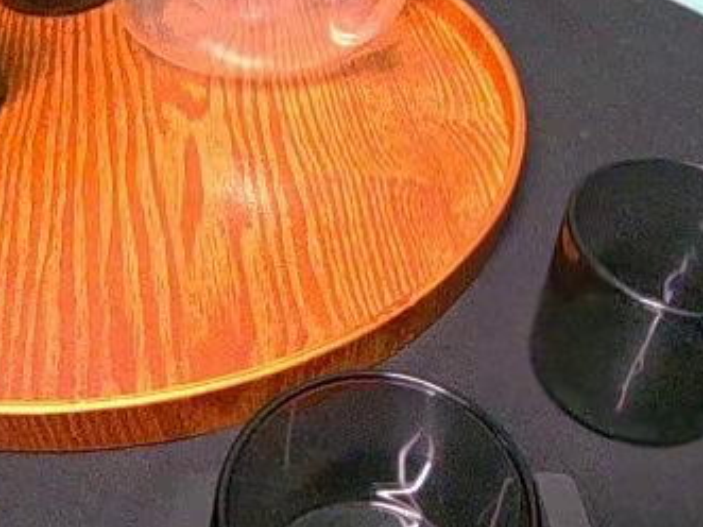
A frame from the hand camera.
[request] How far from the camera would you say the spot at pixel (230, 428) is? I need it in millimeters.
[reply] 247 millimeters
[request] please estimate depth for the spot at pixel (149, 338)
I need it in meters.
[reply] 0.268 meters
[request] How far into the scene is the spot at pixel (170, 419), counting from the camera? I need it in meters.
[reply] 0.237 meters
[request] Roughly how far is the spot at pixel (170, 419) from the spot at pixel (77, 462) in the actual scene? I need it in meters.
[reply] 0.029 meters
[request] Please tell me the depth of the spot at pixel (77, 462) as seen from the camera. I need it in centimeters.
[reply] 23.7 centimeters
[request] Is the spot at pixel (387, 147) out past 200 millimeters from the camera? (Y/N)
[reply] Y
